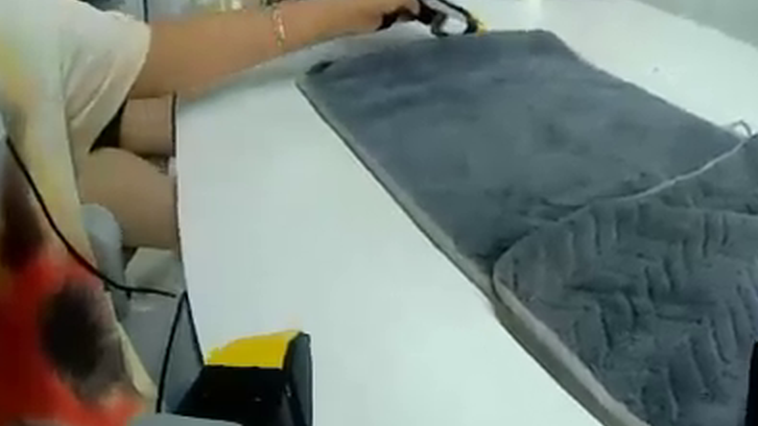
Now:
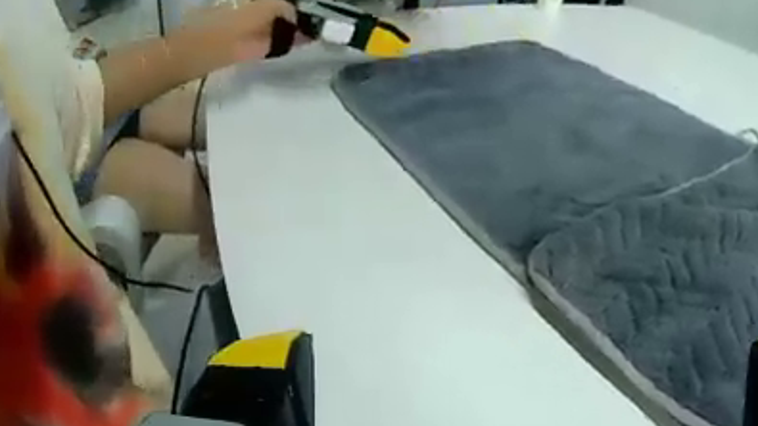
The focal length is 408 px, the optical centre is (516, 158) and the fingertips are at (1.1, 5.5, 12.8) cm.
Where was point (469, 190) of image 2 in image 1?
[435, 194]
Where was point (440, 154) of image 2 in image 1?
[407, 154]
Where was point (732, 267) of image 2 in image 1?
[715, 271]
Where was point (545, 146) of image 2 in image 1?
[519, 144]
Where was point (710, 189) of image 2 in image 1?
[695, 187]
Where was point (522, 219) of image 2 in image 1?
[490, 225]
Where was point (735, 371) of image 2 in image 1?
[717, 390]
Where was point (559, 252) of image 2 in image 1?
[526, 260]
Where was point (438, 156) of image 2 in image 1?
[405, 156]
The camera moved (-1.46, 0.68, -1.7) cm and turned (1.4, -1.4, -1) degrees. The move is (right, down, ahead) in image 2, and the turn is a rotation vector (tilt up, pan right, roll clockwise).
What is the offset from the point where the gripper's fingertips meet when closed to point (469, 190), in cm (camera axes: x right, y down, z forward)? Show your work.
Match in image 1: (435, 194)
Lens distortion: small
Corrected for the turn = (435, 194) rotated by (-1.4, 1.4, 1) degrees = (444, 203)
Parallax in x = 444 - 469 = -25 px
Pixels from centre = 444 - 516 = -72 px
Depth = (focal length * move right - pixels from centre * move ahead) / parallax = (408 * (-1.46) - (-72) * (-1.7)) / (-25) = (-595.68 - 122.4) / (-25) = -718.08 / (-25) = 28.7 cm
Right of the camera = (x - centre x) * depth / focal length = (469 - 516) * 28.7 / 408 = -3.3 cm
Down from the camera = (y - centre y) * depth / focal length = (190 - 158) * 28.7 / 408 = 2.3 cm
Offset = (right, down, depth) - fingertips = (-3.3, 2.3, 28.7) - (1.1, 5.5, 12.8) = (-4.4, -3.2, 15.9) cm
Between the fingers? no
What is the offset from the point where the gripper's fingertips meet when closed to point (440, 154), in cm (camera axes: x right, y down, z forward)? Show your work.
Match in image 1: (407, 154)
Lens distortion: too large to triangulate
Depth: about 31.4 cm
Right of the camera: about -6.0 cm
Down from the camera: about -0.3 cm
Offset = (right, down, depth) - fingertips = (-6.0, -0.3, 31.4) - (1.1, 5.5, 12.8) = (-7.1, -5.8, 18.6) cm
Between the fingers? no
